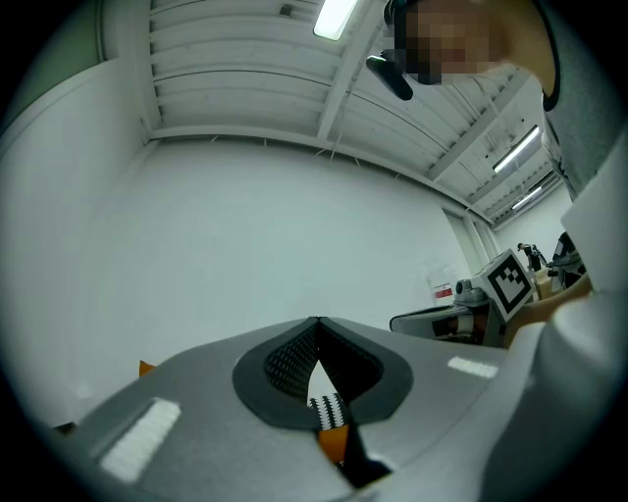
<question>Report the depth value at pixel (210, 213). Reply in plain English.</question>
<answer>Pixel (210, 213) has a depth from the camera of 84.1 cm.</answer>
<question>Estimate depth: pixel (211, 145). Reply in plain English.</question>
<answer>In this image, the depth of pixel (211, 145) is roughly 112.2 cm.</answer>
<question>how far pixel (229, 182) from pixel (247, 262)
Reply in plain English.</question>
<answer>The distance from pixel (229, 182) to pixel (247, 262) is 67.5 cm.</answer>
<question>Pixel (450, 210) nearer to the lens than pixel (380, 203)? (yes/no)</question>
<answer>no</answer>
